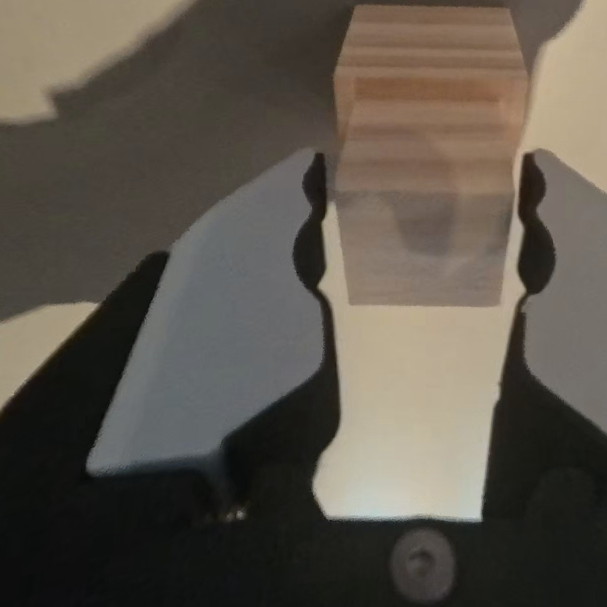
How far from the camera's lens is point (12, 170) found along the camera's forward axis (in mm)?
251

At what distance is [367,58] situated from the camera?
137 millimetres

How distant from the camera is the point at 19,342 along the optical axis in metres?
0.357

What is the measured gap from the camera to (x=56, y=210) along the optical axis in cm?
26.7

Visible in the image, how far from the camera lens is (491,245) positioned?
0.117 metres

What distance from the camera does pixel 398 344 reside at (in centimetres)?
30.5

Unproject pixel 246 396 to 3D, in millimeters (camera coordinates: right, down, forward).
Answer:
(-6, 11, 75)

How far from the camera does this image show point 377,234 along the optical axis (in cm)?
12.1

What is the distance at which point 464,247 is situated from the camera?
119mm

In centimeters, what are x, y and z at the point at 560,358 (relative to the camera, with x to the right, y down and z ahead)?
(3.6, 0.8, 7.1)

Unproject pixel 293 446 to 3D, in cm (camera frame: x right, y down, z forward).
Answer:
(0.0, 1.8, 7.8)

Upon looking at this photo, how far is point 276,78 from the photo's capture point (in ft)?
0.626
